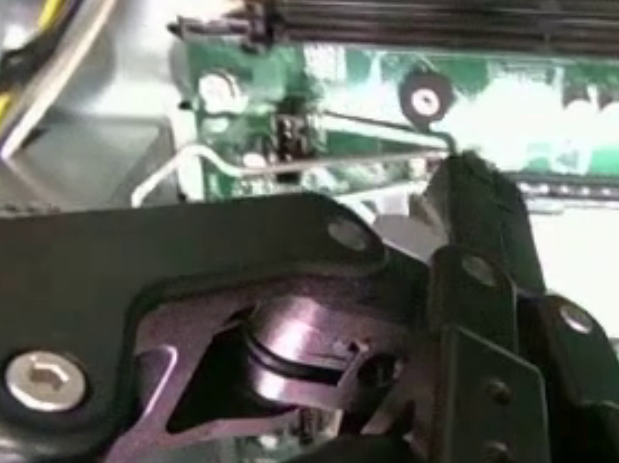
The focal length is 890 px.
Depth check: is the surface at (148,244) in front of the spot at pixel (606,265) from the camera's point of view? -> yes
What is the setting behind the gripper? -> Electronics with a green circuit board
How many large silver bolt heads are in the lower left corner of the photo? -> There is one large silver bolt head there.
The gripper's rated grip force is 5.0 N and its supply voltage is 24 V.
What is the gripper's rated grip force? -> 5.0 N
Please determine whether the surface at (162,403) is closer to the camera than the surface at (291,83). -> yes
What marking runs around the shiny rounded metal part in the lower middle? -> A dark curved groove
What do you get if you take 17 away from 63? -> Taking 17 away from 63 leaves 46.
